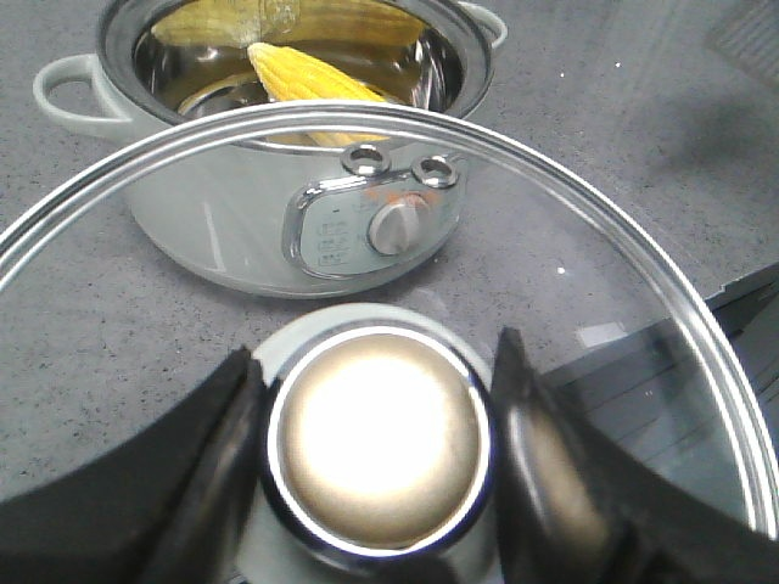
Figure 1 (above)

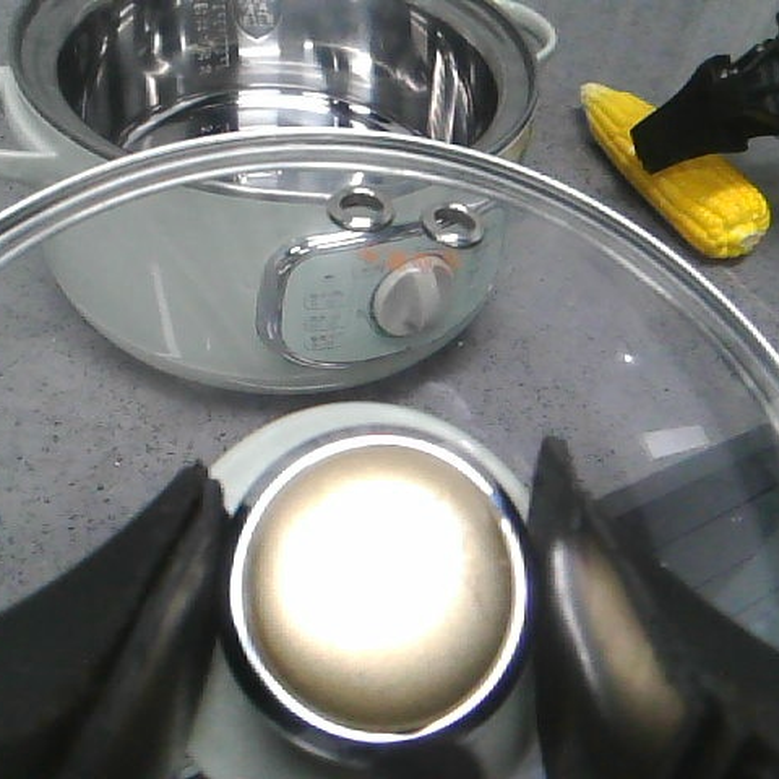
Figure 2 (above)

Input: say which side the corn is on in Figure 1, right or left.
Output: left
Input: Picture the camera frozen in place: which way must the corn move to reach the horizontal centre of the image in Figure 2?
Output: left
